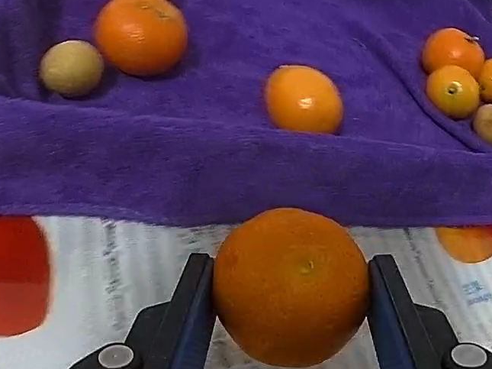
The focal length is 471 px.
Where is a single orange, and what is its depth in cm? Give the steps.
Position in the image: (304, 98)
Opposite edges: (265, 95), (342, 102)
Span in pixels = sqrt((342 - 265)**2 + (102 - 95)**2) = 77 px
True span ~ 3.4 cm
Depth = focal length * true span / span in pixels = 471 * 3.4 / 77 = 20.8 cm
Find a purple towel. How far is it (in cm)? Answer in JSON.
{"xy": [221, 152], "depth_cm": 15.4}
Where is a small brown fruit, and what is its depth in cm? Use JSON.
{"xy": [71, 69], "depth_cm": 17.2}
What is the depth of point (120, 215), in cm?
15.5
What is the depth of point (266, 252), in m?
0.108
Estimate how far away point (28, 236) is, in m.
0.138
